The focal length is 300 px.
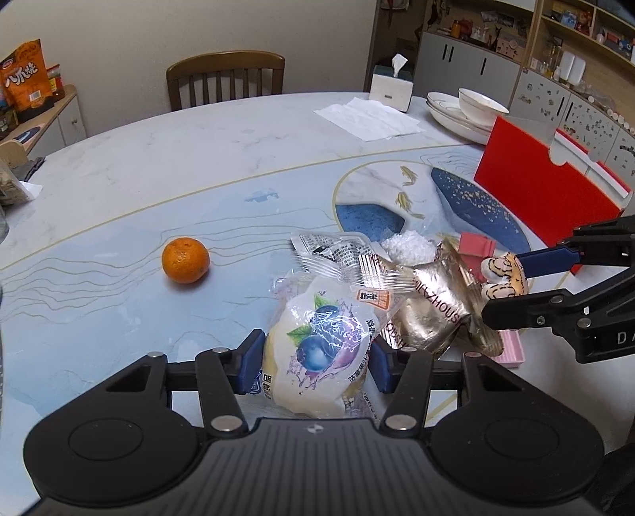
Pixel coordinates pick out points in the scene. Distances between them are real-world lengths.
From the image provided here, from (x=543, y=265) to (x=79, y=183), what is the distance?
1.716 ft

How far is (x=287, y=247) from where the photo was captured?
0.837 feet

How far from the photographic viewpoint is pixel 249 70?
971 mm

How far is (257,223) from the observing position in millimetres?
274

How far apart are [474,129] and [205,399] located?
1.892 feet

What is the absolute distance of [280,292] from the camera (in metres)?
0.153

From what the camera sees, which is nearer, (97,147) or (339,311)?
(339,311)

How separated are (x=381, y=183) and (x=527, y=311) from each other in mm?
254

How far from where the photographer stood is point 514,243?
0.968 feet

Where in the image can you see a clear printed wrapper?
(333, 252)

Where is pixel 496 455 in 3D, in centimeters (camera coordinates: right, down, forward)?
(3.8, 3.9, 4.4)

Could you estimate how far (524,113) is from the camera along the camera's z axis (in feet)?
4.921

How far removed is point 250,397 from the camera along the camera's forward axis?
16.1 cm

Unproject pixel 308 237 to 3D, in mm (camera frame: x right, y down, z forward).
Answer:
(-6, -23, 258)

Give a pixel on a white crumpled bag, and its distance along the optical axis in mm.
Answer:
(409,248), 233 mm

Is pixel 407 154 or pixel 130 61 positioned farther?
pixel 130 61

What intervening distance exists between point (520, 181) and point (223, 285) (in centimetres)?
37.5

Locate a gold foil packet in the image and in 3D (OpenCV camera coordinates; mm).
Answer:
(433, 314), at (73, 30, 171)

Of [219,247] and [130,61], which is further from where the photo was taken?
[130,61]

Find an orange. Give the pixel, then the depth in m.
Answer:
(185,260), 0.200 m

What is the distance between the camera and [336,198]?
311 millimetres

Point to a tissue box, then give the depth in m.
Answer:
(391,85), 0.517 m

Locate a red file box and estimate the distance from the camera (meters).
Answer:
(544, 199), 0.287 meters
